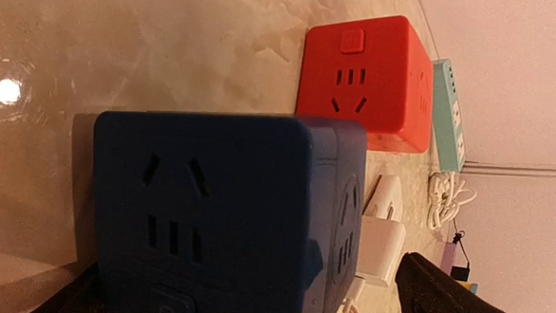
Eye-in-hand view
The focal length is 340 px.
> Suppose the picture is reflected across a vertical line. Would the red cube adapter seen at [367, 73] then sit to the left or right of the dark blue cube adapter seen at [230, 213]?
Left.
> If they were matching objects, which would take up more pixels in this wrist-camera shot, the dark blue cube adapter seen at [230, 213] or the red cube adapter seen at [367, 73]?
The dark blue cube adapter.
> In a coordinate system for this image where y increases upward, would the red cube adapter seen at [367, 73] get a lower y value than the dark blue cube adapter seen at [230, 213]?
No.
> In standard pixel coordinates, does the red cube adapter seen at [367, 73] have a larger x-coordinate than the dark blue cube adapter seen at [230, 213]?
Yes.
